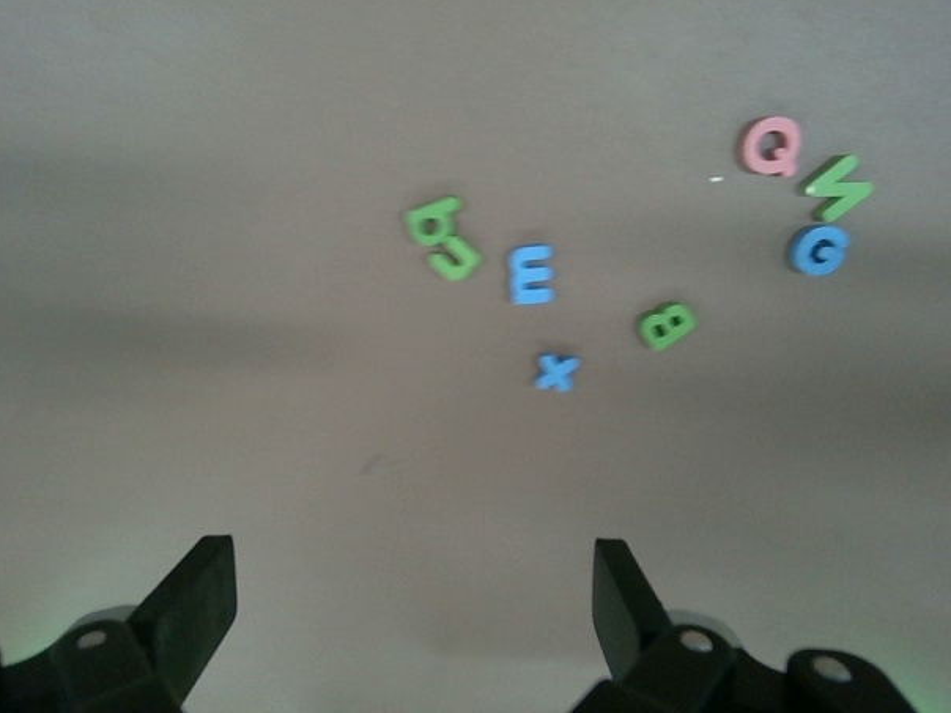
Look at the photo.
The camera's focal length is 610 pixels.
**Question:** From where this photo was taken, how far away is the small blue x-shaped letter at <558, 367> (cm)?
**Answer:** About 40.2 cm

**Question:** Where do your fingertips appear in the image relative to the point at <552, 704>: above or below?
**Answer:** Above

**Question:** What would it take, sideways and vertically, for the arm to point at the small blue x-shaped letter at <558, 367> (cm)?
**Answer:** 8.0 cm right, 2.4 cm up

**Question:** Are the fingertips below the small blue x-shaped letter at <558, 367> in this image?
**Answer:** Yes

